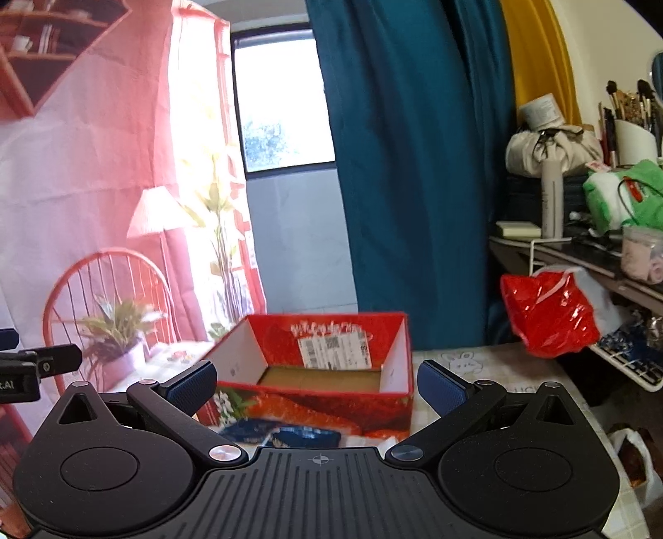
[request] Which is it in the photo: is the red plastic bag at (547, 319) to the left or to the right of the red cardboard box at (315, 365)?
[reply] right
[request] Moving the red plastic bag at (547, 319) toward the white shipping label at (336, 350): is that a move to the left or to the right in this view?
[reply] left
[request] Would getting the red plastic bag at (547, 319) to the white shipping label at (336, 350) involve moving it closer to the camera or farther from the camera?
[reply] farther
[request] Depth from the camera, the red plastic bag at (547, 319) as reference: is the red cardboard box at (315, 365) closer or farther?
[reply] farther
